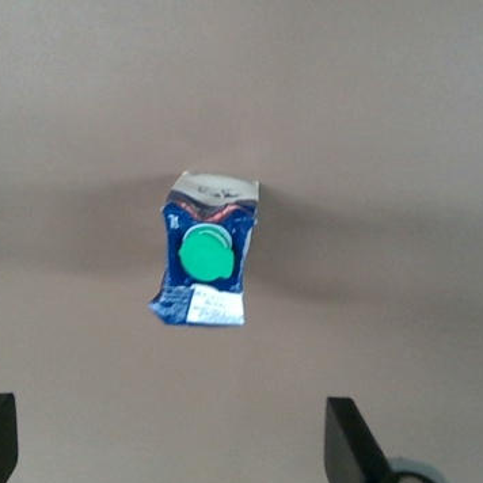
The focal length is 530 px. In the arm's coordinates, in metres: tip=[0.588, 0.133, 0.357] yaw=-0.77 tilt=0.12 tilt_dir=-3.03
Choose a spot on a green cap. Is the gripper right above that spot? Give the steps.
Green cap: pixel (205, 254)
Where the gripper would land: (212, 253)
Offset right in the picture: about -0.005 m
Offset up in the picture: about -0.001 m
Picture right, in the arm's axes = (cos(yaw), sin(yaw)) = (cos(-0.77), sin(-0.77)) = (0.718, -0.696)
Picture up, in the arm's axes = (-sin(yaw), cos(yaw)) = (0.696, 0.718)
Move = offset right * picture right + offset up * picture up = -0.005 * (0.718, -0.696) + (-0.001) * (0.696, 0.718) = (-0.004, 0.003) m
Goal = tip + move = (0.588, 0.133) + (-0.004, 0.003) = (0.584, 0.136) m
Distance to move = sqrt((-0.004)^2 + 0.003^2) = 0.005 m
Lined up (within 0.02 m)? 0.005 < 0.02, so yes
